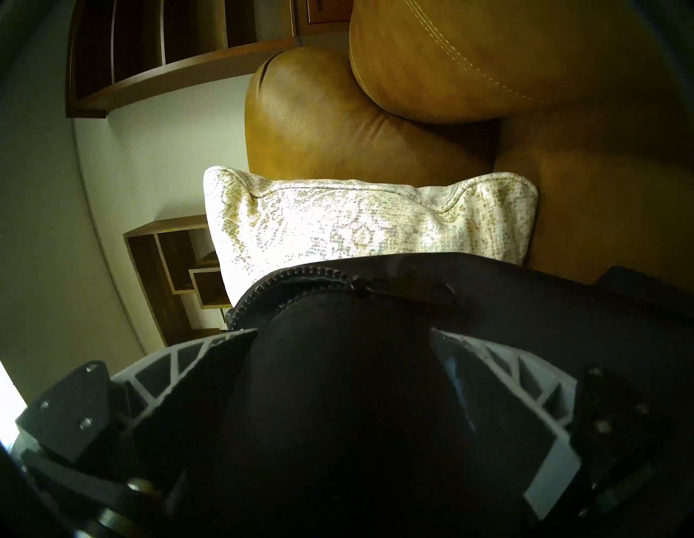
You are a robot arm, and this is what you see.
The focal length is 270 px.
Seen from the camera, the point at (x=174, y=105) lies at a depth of 1.35 metres.
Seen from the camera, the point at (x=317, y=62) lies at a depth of 0.46 metres.
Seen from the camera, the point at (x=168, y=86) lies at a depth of 1.22 metres.
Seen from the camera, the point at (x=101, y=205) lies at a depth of 1.55 metres.
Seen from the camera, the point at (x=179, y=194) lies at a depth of 1.55 metres.
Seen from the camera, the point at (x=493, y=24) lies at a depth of 0.11 metres.
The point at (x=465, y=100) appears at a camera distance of 0.21 metres.
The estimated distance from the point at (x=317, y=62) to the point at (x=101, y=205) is 1.95 metres.
